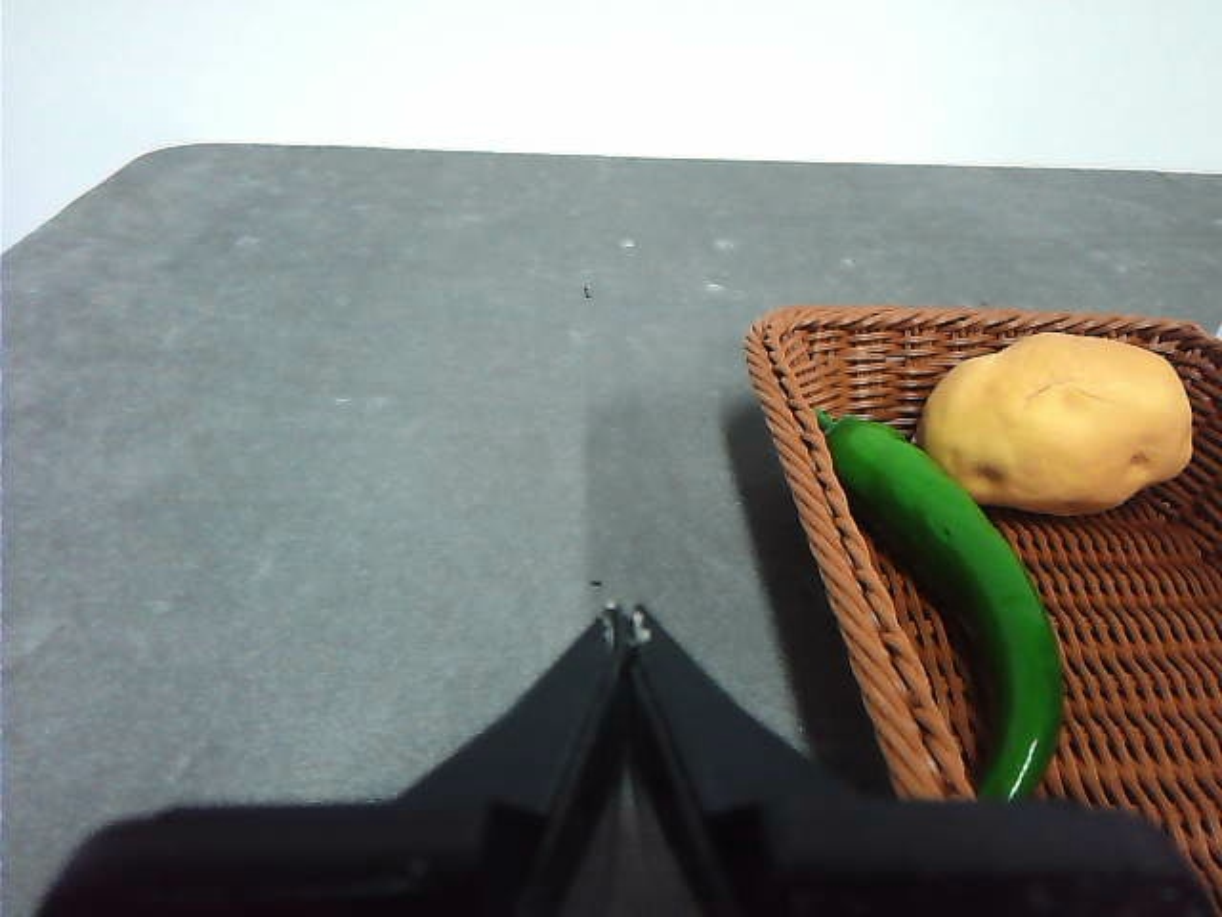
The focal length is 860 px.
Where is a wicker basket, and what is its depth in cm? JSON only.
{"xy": [1131, 574], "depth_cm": 30.0}
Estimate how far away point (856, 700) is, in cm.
26.6
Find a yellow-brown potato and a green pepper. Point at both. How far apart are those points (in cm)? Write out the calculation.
Yellow-brown potato: at (1058, 425), depth: about 29.0 cm
Green pepper: at (913, 507), depth: about 28.5 cm
Gap across the image: about 5.7 cm
Depth gap = 29.0 - 28.5 = 0.5 cm
Total distance = sqrt(gap across the image^2 + depth gap^2) = sqrt(5.7^2 + 0.5^2) = 5.7 cm
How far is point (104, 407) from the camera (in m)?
0.377
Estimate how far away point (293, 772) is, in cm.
23.6
